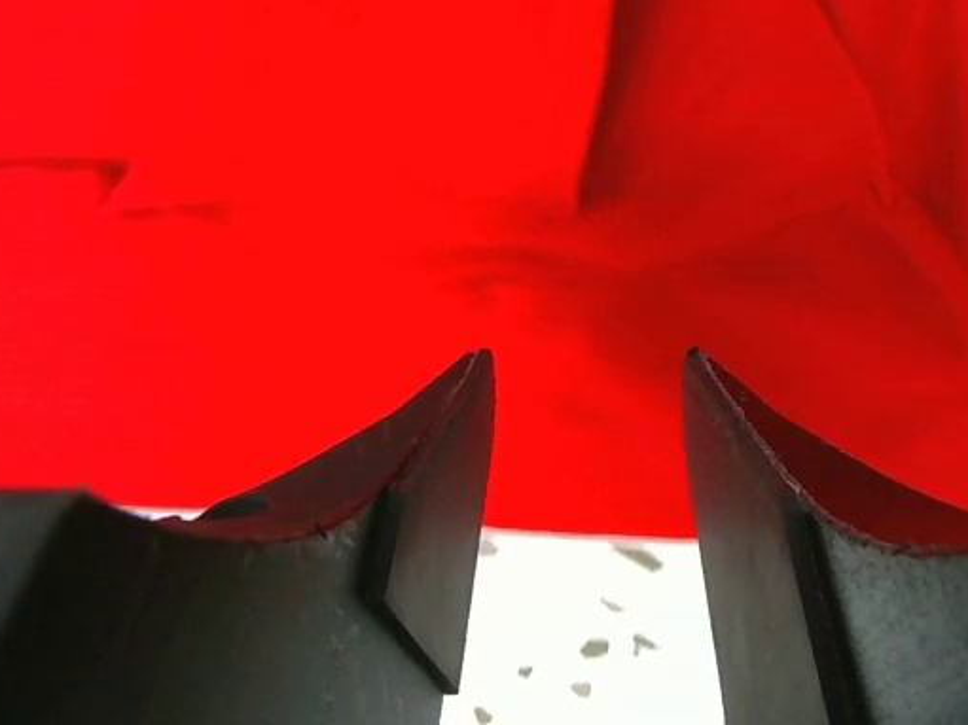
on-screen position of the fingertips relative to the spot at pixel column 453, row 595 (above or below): above
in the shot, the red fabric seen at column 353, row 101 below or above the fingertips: above
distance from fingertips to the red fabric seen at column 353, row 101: 9.0 cm
